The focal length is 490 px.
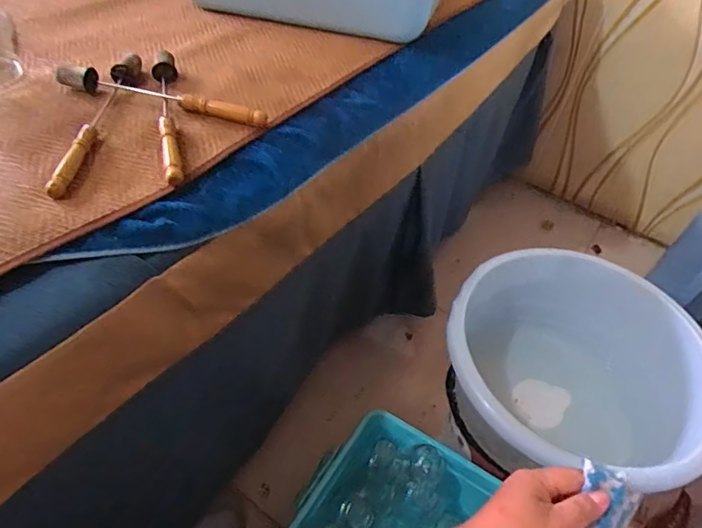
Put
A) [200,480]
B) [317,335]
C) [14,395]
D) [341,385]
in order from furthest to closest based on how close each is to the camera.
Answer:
[341,385] > [317,335] > [200,480] > [14,395]

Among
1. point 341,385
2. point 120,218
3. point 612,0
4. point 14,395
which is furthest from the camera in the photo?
point 612,0

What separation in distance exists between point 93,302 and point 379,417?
505mm

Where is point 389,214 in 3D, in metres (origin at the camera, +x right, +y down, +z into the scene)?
(0.064, -0.083, 0.826)

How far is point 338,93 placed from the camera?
2.054 feet

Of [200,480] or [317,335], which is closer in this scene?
[200,480]

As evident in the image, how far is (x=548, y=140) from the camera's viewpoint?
1359 mm

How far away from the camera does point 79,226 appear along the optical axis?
1.383 ft

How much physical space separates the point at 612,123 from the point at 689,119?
0.540 ft

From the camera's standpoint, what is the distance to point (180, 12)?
0.742 meters

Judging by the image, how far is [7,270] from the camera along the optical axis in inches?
15.24

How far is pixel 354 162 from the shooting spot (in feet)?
2.002

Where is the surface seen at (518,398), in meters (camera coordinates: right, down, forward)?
(0.257, 0.206, 0.759)

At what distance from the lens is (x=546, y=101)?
129.3 centimetres

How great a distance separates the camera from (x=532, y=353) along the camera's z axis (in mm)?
801

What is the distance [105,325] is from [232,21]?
506 millimetres

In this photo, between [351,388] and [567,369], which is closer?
[567,369]

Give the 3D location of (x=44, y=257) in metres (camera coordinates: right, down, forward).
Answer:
(-0.250, -0.005, 0.400)

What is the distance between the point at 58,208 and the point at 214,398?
32.7 cm

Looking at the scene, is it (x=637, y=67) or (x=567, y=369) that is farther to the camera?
(x=637, y=67)

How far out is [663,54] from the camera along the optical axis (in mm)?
1119

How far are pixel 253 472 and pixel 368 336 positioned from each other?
0.354 meters

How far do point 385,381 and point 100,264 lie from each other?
729 millimetres
